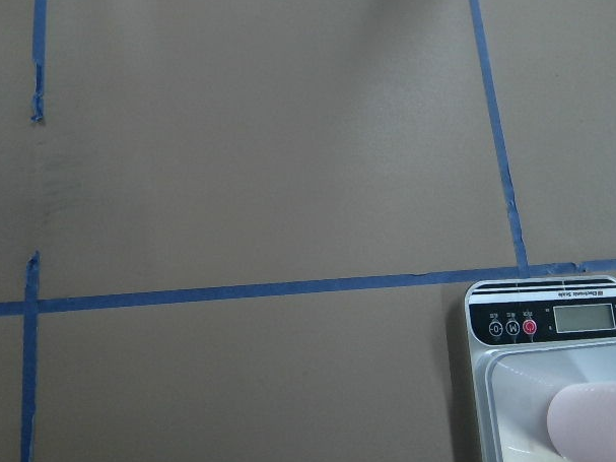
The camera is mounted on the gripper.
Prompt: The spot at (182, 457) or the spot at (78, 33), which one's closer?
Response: The spot at (182, 457).

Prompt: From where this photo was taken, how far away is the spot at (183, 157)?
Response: 39.2 centimeters.

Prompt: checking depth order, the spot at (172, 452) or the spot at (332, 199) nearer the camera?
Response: The spot at (172, 452).

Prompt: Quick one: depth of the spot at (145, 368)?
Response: 35.6 centimeters.

